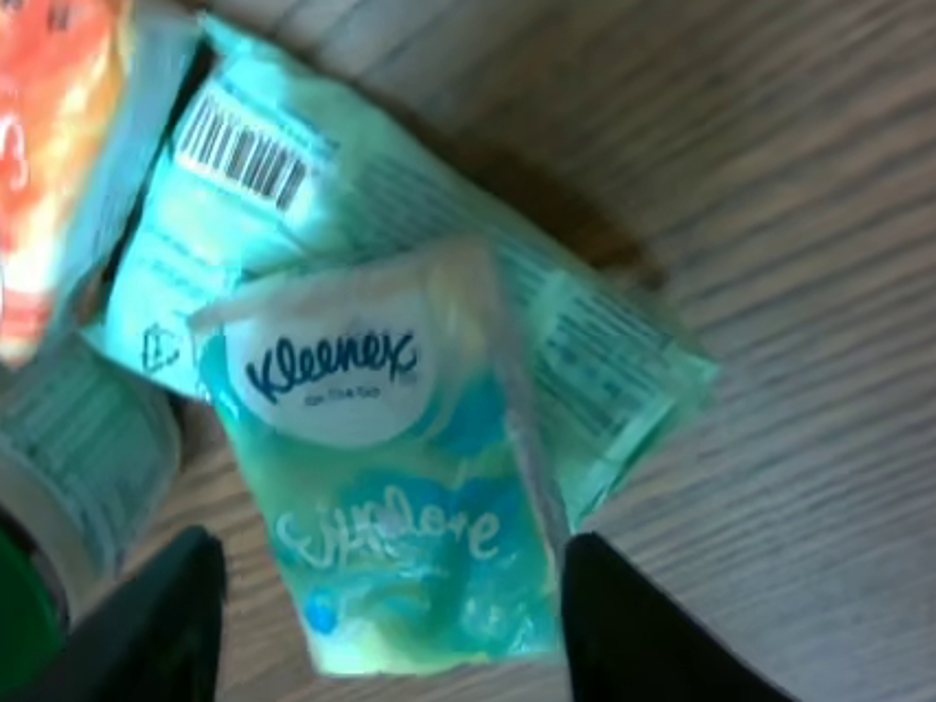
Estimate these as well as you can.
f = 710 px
Looking through the wrist camera, the vertical separation between the gripper's forward line and the small teal packet seen at x=360, y=360 is 1.6cm up.
